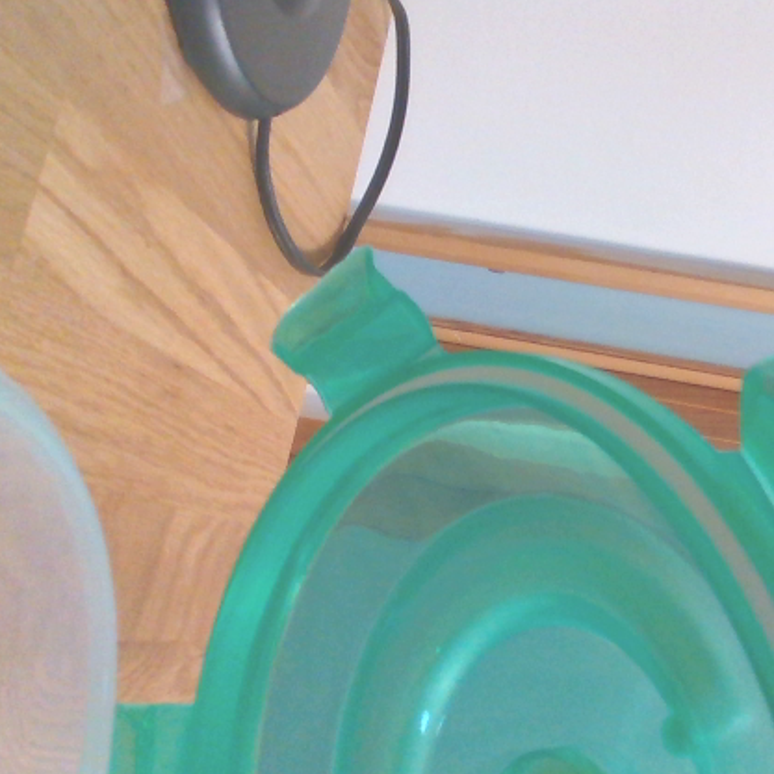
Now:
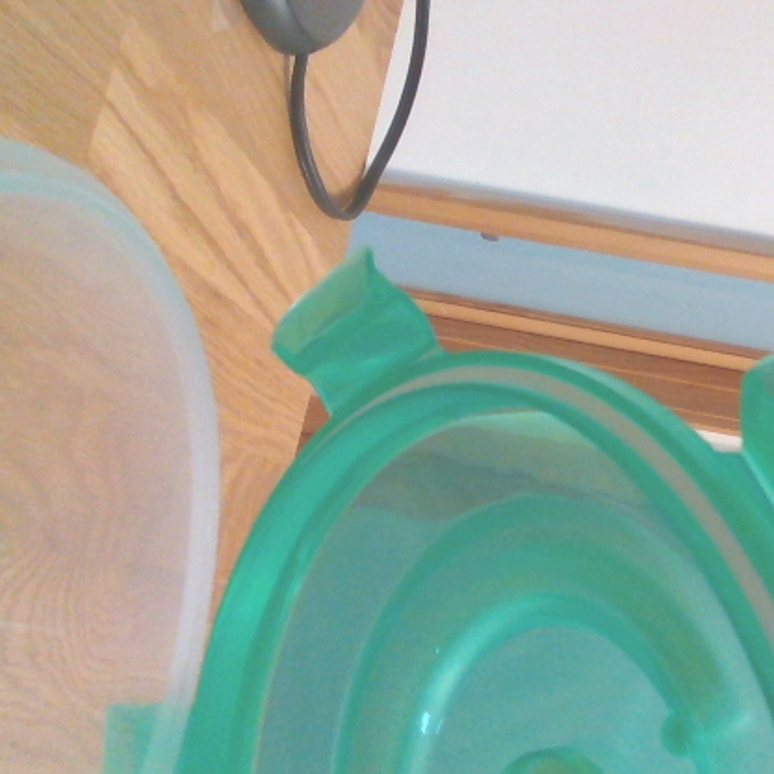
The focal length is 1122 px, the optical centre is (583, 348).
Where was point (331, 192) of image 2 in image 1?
[306, 249]
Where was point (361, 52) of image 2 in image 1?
[336, 108]
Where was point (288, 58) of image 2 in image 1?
[251, 123]
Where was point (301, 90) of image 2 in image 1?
[266, 153]
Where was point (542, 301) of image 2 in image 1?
[555, 329]
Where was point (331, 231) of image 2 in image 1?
[308, 287]
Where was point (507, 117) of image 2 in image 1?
[501, 158]
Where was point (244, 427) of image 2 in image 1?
[213, 495]
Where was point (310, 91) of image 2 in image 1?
[279, 152]
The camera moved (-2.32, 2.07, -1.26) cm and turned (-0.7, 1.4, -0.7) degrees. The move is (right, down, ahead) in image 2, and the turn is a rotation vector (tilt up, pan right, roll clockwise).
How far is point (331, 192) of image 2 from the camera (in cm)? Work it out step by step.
Same point in image 1: (306, 249)
Lens distortion: small
Corrected for the turn = (306, 249) rotated by (0.7, -1.4, 0.7) degrees = (278, 231)
Shift in x = 278 − 331 = -53 px
Pixels from centre = 278 − 583 = -305 px
Depth = (focal length × move right − pixels from centre × move ahead) ÷ shift = (1122 × (-2.32) − (-305) × (-1.26)) ÷ (-53) = (-2603.04 − 384.3) ÷ (-53) = -2987.34 ÷ (-53) = 56.4 cm
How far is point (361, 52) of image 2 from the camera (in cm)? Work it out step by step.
Same point in image 1: (336, 108)
Lens distortion: small
Corrected for the turn = (336, 108) rotated by (0.7, -1.4, 0.7) degrees = (309, 89)
Shift in x = 309 − 361 = -52 px
Pixels from centre = 309 − 583 = -274 px
Depth = (focal length × move right − pixels from centre × move ahead) ÷ shift = (1122 × (-2.32) − (-274) × (-1.26)) ÷ (-52) = (-2603.04 − 345.24) ÷ (-52) = -2948.28 ÷ (-52) = 56.7 cm
